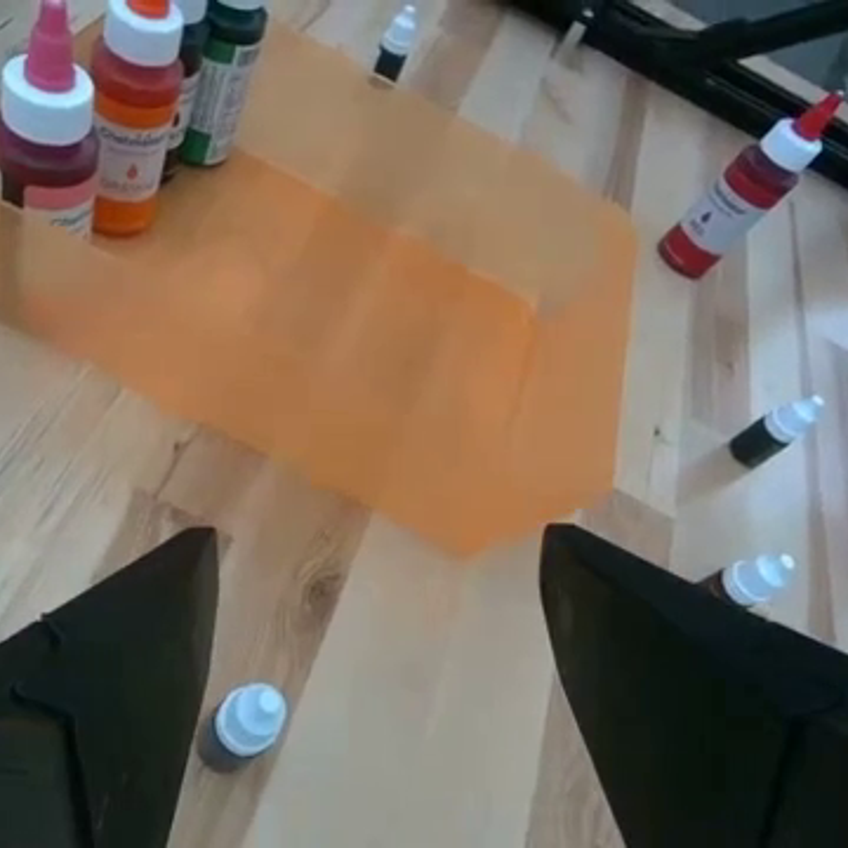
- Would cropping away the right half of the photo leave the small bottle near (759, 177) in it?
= no
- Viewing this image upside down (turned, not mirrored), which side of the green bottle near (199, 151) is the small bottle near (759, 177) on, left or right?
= left
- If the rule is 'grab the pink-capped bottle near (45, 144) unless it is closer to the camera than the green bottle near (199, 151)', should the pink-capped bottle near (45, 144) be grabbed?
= no
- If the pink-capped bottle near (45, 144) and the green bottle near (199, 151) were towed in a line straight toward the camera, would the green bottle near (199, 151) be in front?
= no
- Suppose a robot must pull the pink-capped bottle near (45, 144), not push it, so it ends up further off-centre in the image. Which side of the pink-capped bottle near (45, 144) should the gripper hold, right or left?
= left
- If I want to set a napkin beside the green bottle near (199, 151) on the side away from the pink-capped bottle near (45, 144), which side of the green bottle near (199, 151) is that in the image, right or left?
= right
